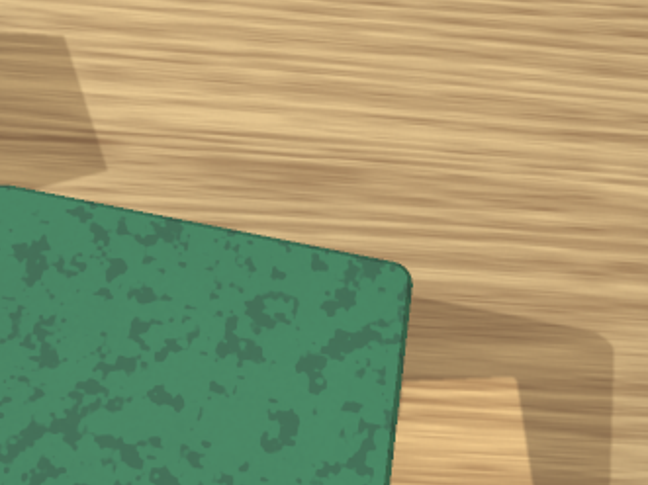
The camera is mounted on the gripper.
Input: The sponge located at column 147, row 427 vs the spot at column 545, row 147: is the first one nearer the camera? (yes/no)
Output: Yes.
Input: What distance separates the spot at column 365, row 202 from the camera (inches)? Number only.
Output: 6.8
Input: Can you tell how far the spot at column 494, row 220 is from the camera (inches)? Number only.
Output: 6.9
